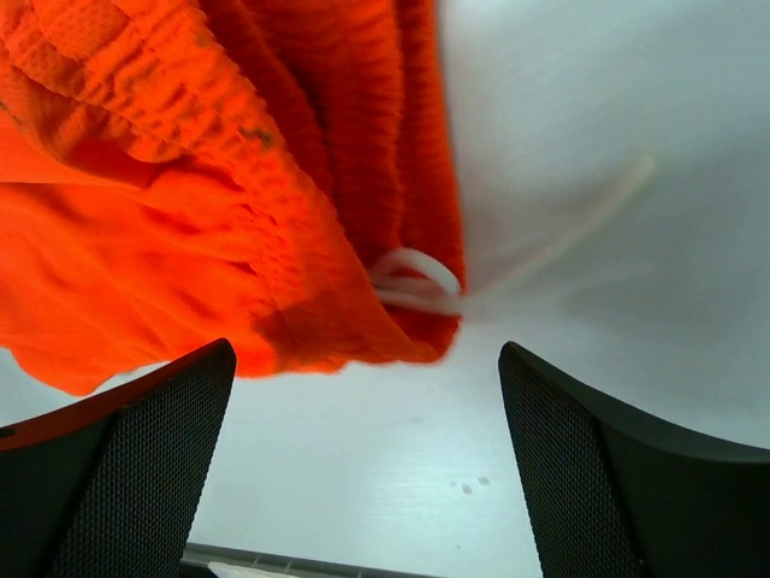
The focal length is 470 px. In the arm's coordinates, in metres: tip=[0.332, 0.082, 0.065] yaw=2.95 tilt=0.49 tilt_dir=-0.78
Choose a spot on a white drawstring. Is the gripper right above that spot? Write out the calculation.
White drawstring: pixel (434, 292)
Going straight down, the gripper lands at: (384, 322)
Error right in the picture ≈ 0.005 m
Error up in the picture ≈ -0.011 m (as if seen from straight overhead; perspective puts the point's pixel above the landing spot)
Picture right, in the arm's axes = (cos(yaw), sin(yaw)) = (cos(2.95), sin(2.95)) = (-0.982, 0.190)
Picture up, in the arm's axes = (-sin(yaw), cos(yaw)) = (-0.190, -0.982)
Move = error right × picture right + error up × picture up = 0.005 × (-0.982, 0.190) + (-0.011) × (-0.190, -0.982) = (-0.003, 0.012) m
New position = tip + move = (0.332, 0.082) + (-0.003, 0.012) = (0.329, 0.094) m
Length of the move = √((-0.003)² + 0.012²) = 0.012 m
Lined up (within 0.02 m)? 0.012 < 0.02, so yes
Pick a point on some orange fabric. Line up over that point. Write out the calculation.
Orange fabric: pixel (286, 102)
Going straight down, the gripper lands at: (384, 322)
Error right in the picture ≈ -0.047 m
Error up in the picture ≈ 0.061 m
Picture right, in the arm's axes = (cos(yaw), sin(yaw)) = (cos(2.95), sin(2.95)) = (-0.982, 0.190)
Picture up, in the arm's axes = (-sin(yaw), cos(yaw)) = (-0.190, -0.982)
Move = error right × picture right + error up × picture up = -0.047 × (-0.982, 0.190) + 0.061 × (-0.190, -0.982) = (0.035, -0.069) m
New position = tip + move = (0.332, 0.082) + (0.035, -0.069) = (0.367, 0.013) m
Length of the move = √(0.035² + (-0.069)²) = 0.077 m
Lined up before the move (within 0.02 m)? 0.077 ≥ 0.02, so no
